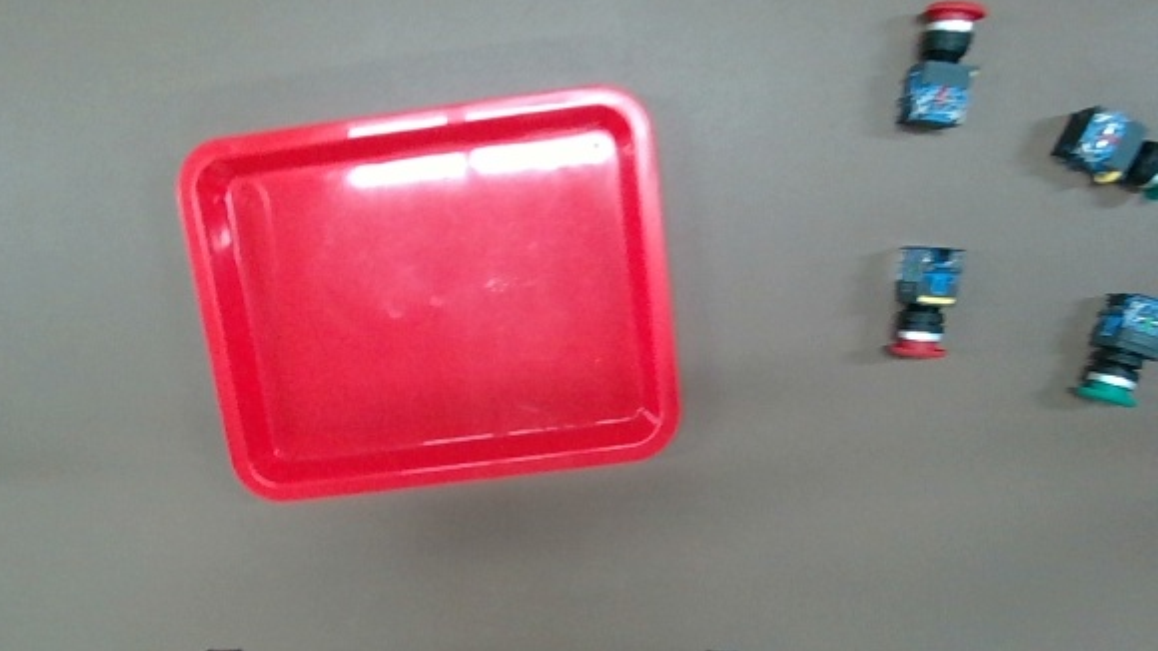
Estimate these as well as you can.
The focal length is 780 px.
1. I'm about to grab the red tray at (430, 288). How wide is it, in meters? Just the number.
0.328
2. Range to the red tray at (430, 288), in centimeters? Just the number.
56.6
